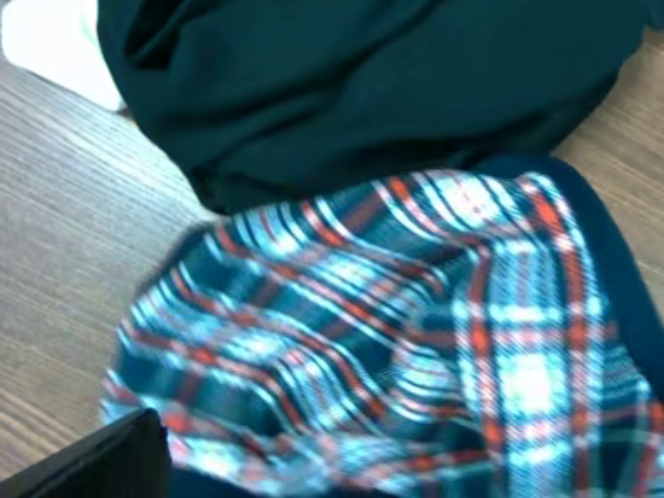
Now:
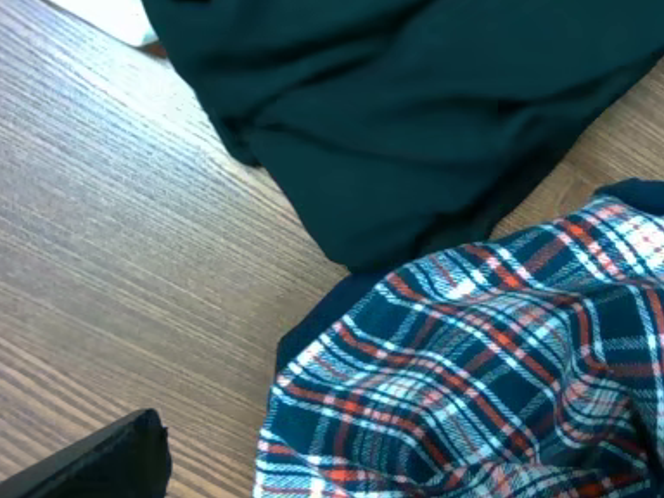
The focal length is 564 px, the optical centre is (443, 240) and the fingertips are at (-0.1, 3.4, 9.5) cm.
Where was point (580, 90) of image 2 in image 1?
[519, 127]
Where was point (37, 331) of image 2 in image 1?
[27, 376]
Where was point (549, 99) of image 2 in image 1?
[485, 136]
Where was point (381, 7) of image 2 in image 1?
[324, 62]
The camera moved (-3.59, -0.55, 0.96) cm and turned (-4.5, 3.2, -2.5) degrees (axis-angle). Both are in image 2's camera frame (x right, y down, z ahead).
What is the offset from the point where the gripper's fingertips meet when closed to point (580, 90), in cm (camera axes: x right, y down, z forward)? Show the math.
In image 1: (519, 127)
Lens distortion: small
Without the rotation = (519, 127) rotated by (4.5, -3.2, 2.5) degrees = (494, 84)
Disparity in x = 494 - 580 = -86 px
Pixels from centre = 494 - 443 = 51 px
Depth = (focal length * move right - pixels from centre * move ahead) / disparity = (564 * (-3.59) - 51 * 0.96) / (-86) = (-2024.76 - 48.96) / (-86) = -2073.72 / (-86) = 24.1 cm
Right of the camera = (x - centre x) * depth / focal length = (580 - 443) * 24.1 / 564 = 5.9 cm
Down from the camera = (y - centre y) * depth / focal length = (90 - 240) * 24.1 / 564 = -6.4 cm
Offset = (right, down, depth) - fingertips = (5.9, -6.4, 24.1) - (-0.1, 3.4, 9.5) = (6.0, -9.8, 14.6) cm
Would the fingertips close on that exact spot? no
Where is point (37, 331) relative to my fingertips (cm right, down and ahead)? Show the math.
In image 1: (27, 376)
Lens distortion: small
Without the rotation = (27, 376) rotated by (4.5, -3.2, 2.5) degrees = (-22, 315)
Disparity in x = -22 - 37 = -59 px
Pixels from centre = -22 - 443 = -465 px
Depth = (focal length * move right - pixels from centre * move ahead) / disparity = (564 * (-3.59) - (-465) * 0.96) / (-59) = (-2024.76 - (-446.4)) / (-59) = -1578.36 / (-59) = 26.8 cm
Right of the camera: about -19.6 cm
Down from the camera: about 4.3 cm
Offset = (right, down, depth) - fingertips = (-19.6, 4.3, 26.8) - (-0.1, 3.4, 9.5) = (-19.5, 0.9, 17.3) cm
Would the fingertips close on that exact spot? no
